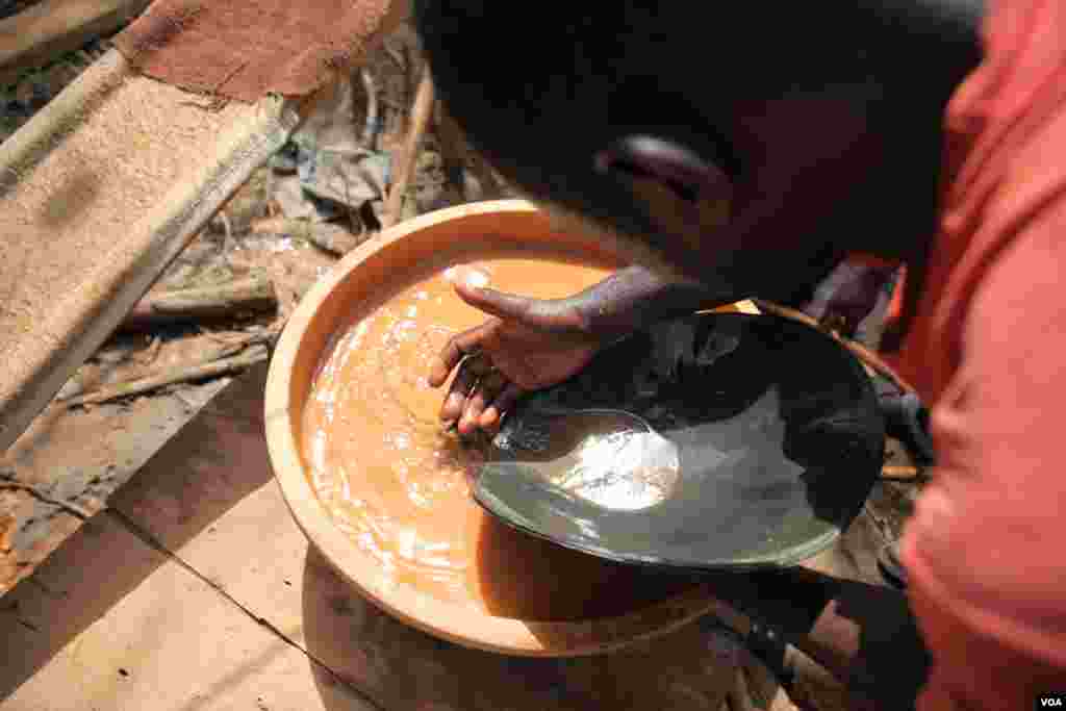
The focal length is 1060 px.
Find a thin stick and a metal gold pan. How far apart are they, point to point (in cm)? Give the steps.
Thin stick: pixel (176, 376), depth ≈ 120.6 cm
Metal gold pan: pixel (720, 435), depth ≈ 90.2 cm
Difference across the image ≈ 56.6 cm
Depth difference = 120.6 - 90.2 = 30.4 cm
Total distance = √(difference across the image² + depth difference²) = √(56.6² + 30.4²) = 64.2 cm
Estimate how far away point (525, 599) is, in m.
0.873
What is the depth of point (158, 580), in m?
0.961
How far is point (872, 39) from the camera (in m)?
0.549
